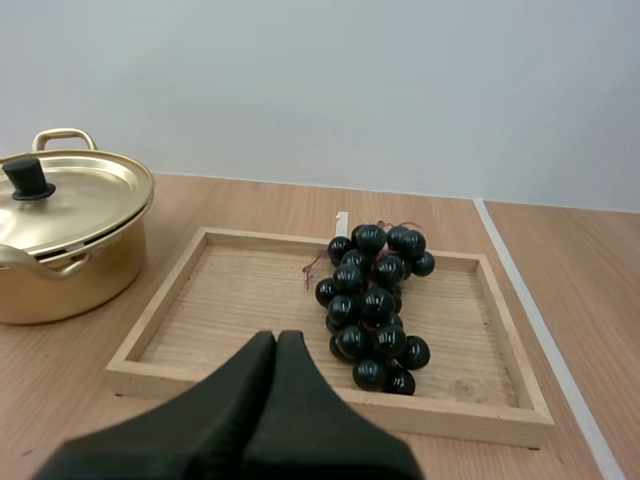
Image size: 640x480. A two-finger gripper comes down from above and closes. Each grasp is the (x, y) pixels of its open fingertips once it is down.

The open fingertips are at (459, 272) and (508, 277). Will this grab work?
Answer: No

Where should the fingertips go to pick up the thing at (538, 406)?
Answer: [[318, 286], [416, 296]]

